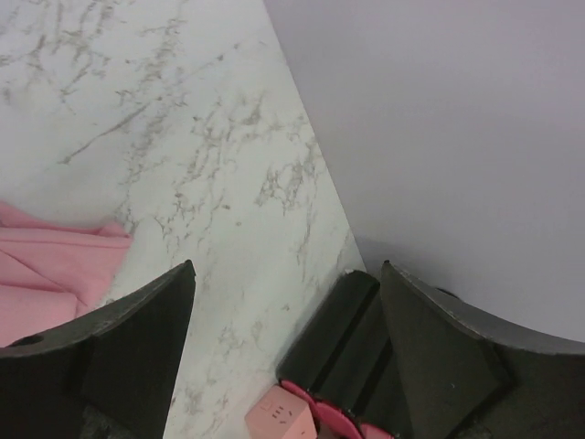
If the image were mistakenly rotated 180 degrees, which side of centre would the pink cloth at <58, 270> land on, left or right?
Right.
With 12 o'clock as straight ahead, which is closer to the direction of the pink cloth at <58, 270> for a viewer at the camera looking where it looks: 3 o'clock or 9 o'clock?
9 o'clock.
